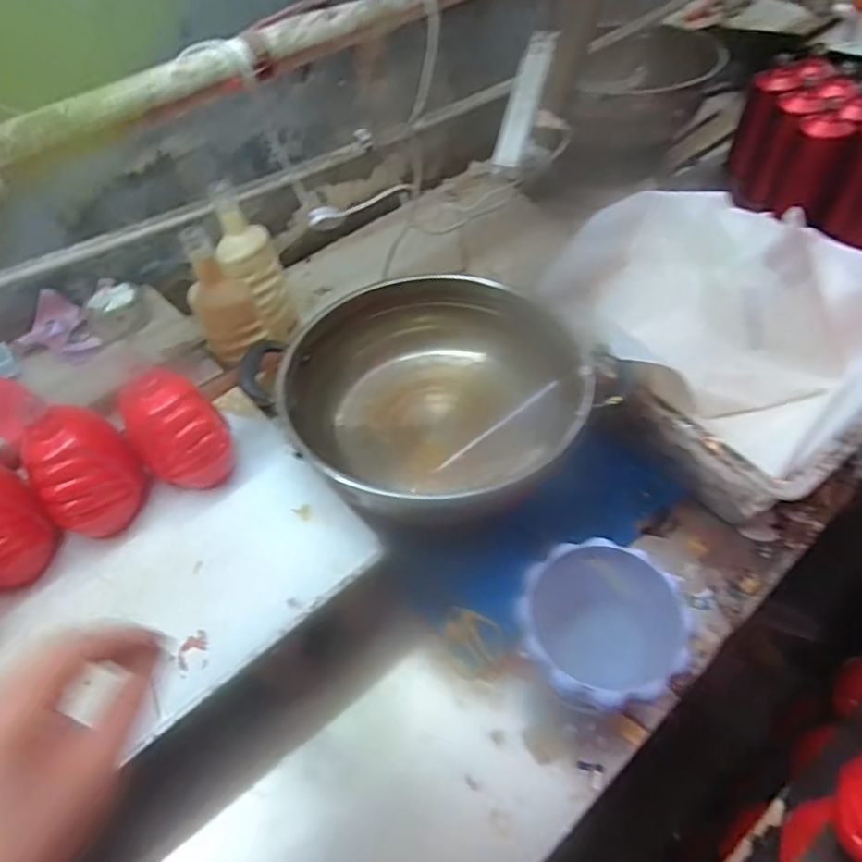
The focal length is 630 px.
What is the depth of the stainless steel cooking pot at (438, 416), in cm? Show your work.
Endpoints: (237, 381), (594, 381)
Real size ≈ 42.0 cm
Size in pixels = 594 − 237 = 357 px
Distance from the camera = focal length × real size ÷ size in pixels = 630 × 42.0 ÷ 357 = 74.1 cm
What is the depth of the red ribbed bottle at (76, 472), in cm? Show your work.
Endpoints: (45, 409), (123, 531)
Real size ≈ 14.8 cm
Size in pixels = √((123 − 45)² + (531 − 409)²) = 145 px
Distance from the camera = focal length × real size ÷ size in pixels = 630 × 14.8 ÷ 145 = 64.3 cm
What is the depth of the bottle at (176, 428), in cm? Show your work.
Endpoints: (136, 377), (219, 486)
Real size ≈ 14.4 cm
Size in pixels = √((219 − 136)² + (486 − 377)²) = 137 px
Distance from the camera = focal length × real size ÷ size in pixels = 630 × 14.4 ÷ 137 = 66.2 cm
